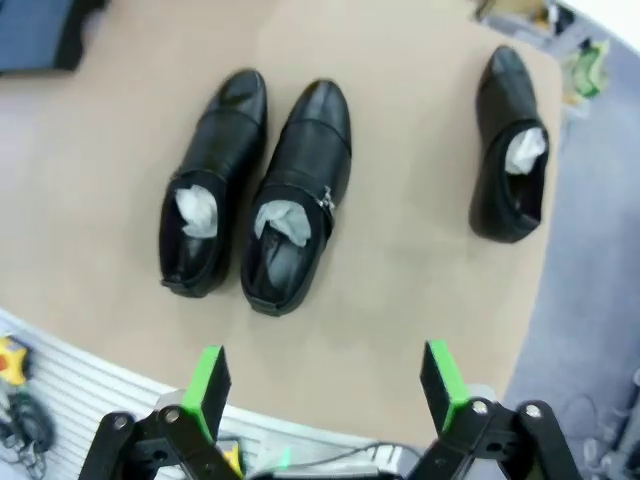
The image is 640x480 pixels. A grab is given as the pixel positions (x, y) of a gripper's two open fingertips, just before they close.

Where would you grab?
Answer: [[256, 186], [341, 214]]

